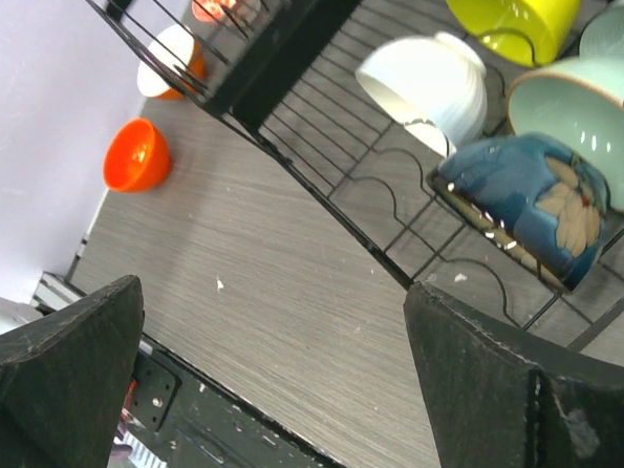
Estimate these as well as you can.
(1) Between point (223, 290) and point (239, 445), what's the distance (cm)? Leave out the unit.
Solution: 17
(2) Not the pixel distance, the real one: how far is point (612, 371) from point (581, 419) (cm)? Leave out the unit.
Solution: 2
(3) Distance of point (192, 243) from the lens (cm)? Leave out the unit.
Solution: 59
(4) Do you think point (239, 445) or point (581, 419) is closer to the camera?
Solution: point (581, 419)
